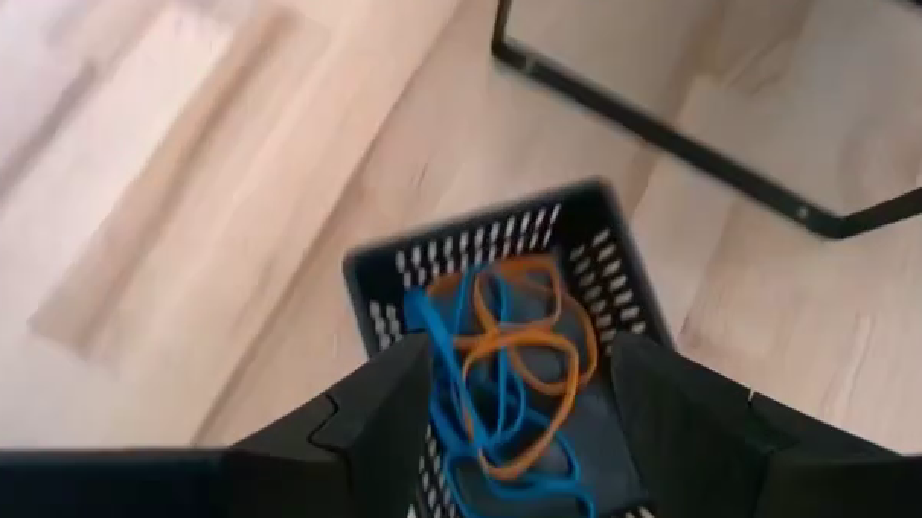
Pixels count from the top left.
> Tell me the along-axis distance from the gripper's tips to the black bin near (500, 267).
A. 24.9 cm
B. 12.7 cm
B.
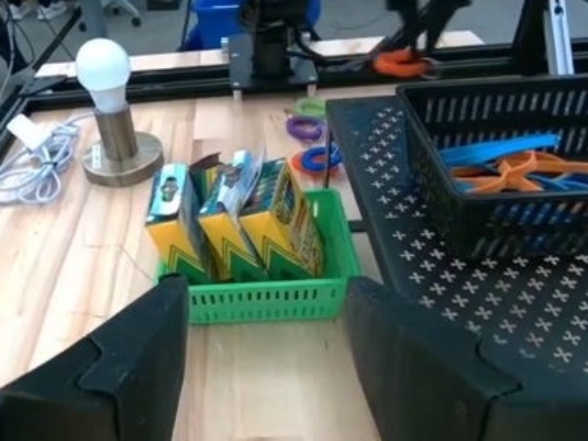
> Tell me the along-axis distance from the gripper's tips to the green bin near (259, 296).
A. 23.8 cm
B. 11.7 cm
A.
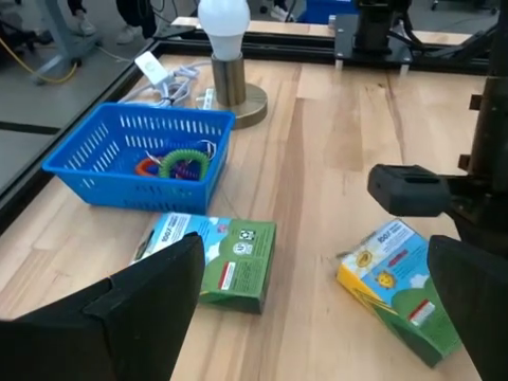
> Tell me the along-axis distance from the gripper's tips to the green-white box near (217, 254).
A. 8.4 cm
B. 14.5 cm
B.
